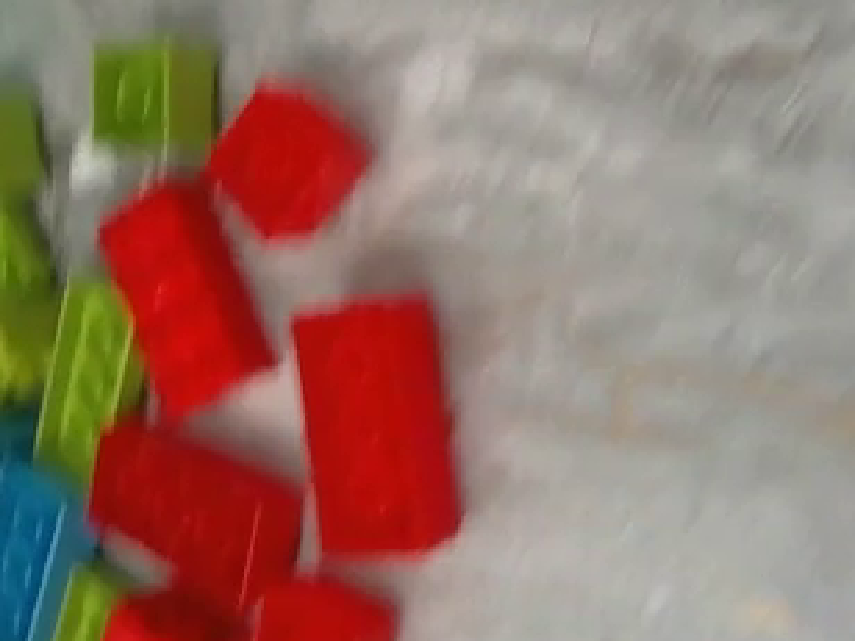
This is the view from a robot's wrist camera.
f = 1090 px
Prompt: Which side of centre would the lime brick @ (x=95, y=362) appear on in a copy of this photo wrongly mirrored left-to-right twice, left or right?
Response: left

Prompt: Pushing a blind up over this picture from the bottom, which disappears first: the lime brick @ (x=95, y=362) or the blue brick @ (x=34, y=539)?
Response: the blue brick

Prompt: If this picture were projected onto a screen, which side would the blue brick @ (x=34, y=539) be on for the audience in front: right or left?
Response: left

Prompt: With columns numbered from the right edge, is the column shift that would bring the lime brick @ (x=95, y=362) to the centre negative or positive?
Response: negative

